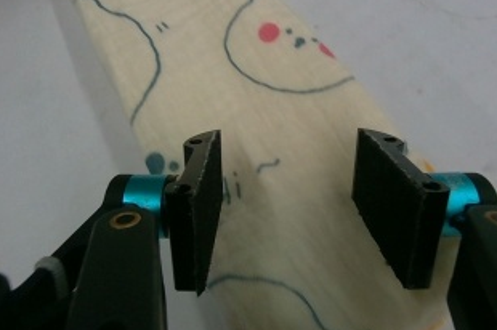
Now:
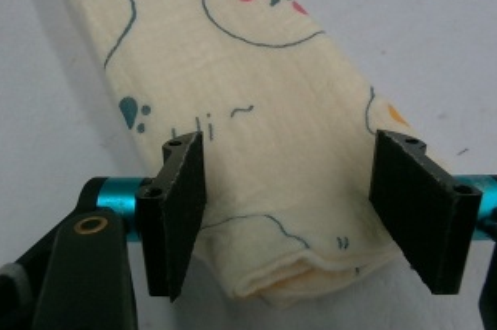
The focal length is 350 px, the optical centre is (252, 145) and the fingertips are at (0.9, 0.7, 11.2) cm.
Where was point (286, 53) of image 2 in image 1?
[311, 100]
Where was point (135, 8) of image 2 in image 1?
[159, 60]
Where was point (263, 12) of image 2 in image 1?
[287, 54]
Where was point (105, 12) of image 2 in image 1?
[130, 65]
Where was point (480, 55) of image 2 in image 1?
out of view
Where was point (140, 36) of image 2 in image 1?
[165, 89]
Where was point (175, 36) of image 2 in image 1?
[199, 86]
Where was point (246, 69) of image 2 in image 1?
[269, 118]
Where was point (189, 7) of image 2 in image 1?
[212, 52]
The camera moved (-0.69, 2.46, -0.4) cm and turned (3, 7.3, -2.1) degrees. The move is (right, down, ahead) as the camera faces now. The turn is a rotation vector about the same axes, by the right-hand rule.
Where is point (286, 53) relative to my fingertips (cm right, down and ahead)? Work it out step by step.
Match in image 1: (311, 100)
Lens distortion: small
Corrected for the turn = (311, 100) rotated by (-3, -7.3, 2.1) degrees = (267, 120)
Parallax in y = 120 - 53 = 67 px
Pixels from centre = 120 - 145 = -25 px
Depth = (focal length * move down - pixels from centre * move ahead) / parallax = (350 * 2.46 - (-25) * (-0.4)) / 67 = (861 - 10) / 67 = 851 / 67 = 12.7 cm
Right of the camera = (x - centre x) * depth / focal length = (286 - 252) * 12.7 / 350 = 1.2 cm
Down from the camera = (y - centre y) * depth / focal length = (53 - 145) * 12.7 / 350 = -3.3 cm
Offset = (right, down, depth) - fingertips = (1.2, -3.3, 12.7) - (0.9, 0.7, 11.2) = (0.3, -4.0, 1.5) cm
If I closed now, would that point be between the fingertips? no
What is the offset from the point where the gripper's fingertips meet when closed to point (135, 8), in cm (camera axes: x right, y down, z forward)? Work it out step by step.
Match in image 1: (159, 60)
Lens distortion: small
Corrected for the turn = (159, 60) rotated by (-3, -7.3, 2.1) degrees = (114, 72)
Parallax in y = 72 - 8 = 64 px
Pixels from centre = 72 - 145 = -73 px
Depth = (focal length * move down - pixels from centre * move ahead) / parallax = (350 * 2.46 - (-73) * (-0.4)) / 64 = (861 - 29.2) / 64 = 831.8 / 64 = 13.0 cm
Right of the camera = (x - centre x) * depth / focal length = (135 - 252) * 13.0 / 350 = -4.3 cm
Down from the camera = (y - centre y) * depth / focal length = (8 - 145) * 13.0 / 350 = -5.1 cm
Offset = (right, down, depth) - fingertips = (-4.3, -5.1, 13.0) - (0.9, 0.7, 11.2) = (-5.2, -5.8, 1.8) cm
If I closed now, would that point be between the fingertips? no
